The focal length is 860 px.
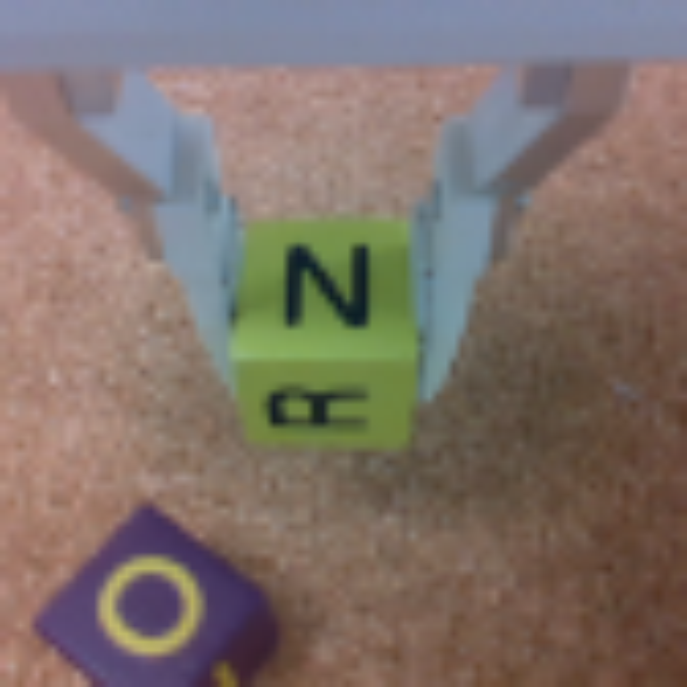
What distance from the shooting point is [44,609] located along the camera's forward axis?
178 mm

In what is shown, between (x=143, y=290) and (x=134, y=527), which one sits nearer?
(x=134, y=527)

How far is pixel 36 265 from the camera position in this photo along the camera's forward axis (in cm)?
27.6

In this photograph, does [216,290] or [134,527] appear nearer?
[216,290]

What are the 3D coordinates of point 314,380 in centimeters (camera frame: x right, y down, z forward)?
(-0.7, 0.7, 17.3)

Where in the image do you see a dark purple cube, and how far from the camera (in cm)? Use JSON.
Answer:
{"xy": [151, 609], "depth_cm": 17.8}

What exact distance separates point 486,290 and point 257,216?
80mm

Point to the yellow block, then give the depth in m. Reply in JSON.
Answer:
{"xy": [323, 331], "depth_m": 0.168}

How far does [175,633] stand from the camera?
17.5 cm

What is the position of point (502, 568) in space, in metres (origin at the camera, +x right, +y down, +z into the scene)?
(0.038, 0.056, 0.216)

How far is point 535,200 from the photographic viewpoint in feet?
0.936

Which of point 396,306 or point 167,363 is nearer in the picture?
point 396,306

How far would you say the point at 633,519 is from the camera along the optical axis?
22.2cm

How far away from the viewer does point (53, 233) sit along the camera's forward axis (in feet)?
0.929

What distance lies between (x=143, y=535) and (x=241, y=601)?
2.7 cm

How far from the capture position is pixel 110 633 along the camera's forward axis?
0.175 m

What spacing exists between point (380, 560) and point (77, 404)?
0.320 ft

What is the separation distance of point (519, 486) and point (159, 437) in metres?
0.099

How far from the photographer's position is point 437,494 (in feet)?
0.747
